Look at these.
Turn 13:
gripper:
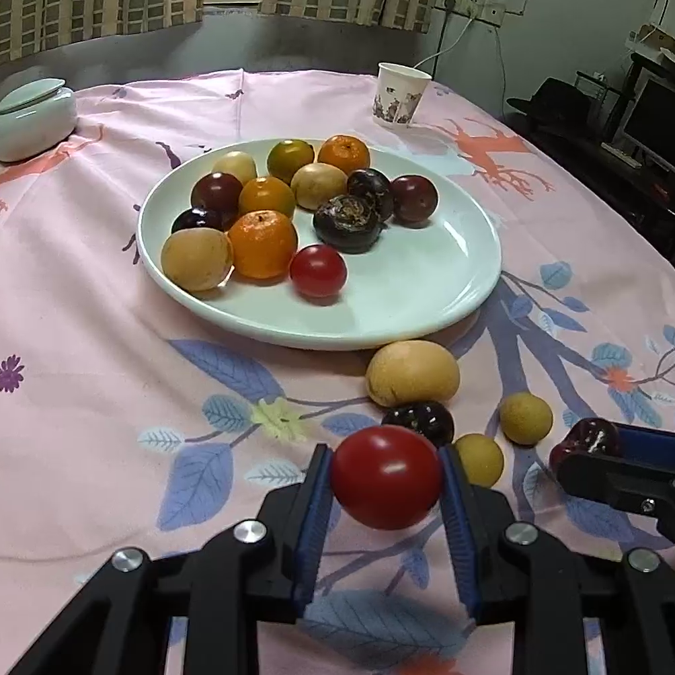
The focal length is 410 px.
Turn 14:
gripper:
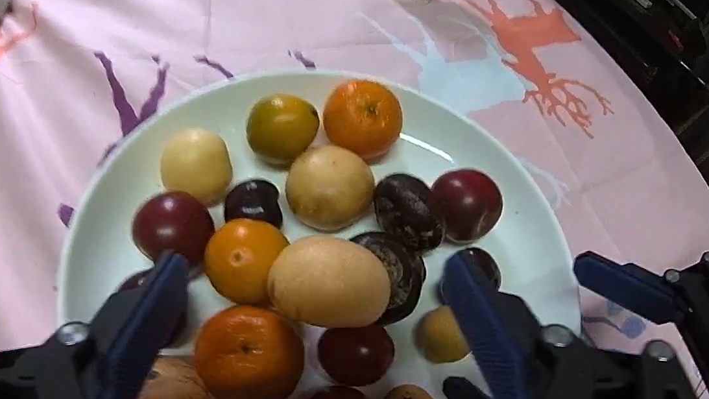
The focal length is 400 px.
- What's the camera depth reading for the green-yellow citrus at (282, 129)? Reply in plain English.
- Along the camera's viewing axis, the green-yellow citrus at (282, 129) is 21.0 cm out.
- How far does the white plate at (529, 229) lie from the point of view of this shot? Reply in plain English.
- Seen from the camera, the white plate at (529, 229) lies at a depth of 20.3 cm.
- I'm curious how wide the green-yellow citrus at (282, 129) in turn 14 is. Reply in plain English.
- The green-yellow citrus at (282, 129) in turn 14 is roughly 4.0 cm across.
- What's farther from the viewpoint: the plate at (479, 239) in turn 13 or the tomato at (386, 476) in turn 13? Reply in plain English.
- Measured from the camera, the farther of the plate at (479, 239) in turn 13 and the tomato at (386, 476) in turn 13 is the plate.
